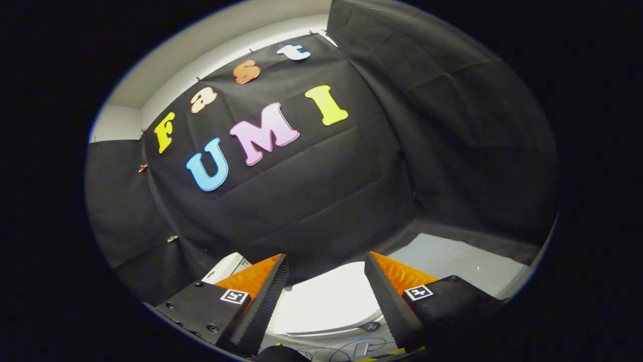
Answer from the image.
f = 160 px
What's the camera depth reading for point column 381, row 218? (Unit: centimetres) About 99.5 centimeters.
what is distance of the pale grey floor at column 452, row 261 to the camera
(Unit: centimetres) About 61.2 centimeters.
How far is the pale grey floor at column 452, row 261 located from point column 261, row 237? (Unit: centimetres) About 114.0 centimeters.
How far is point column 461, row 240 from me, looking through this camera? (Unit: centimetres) About 71.7 centimeters.
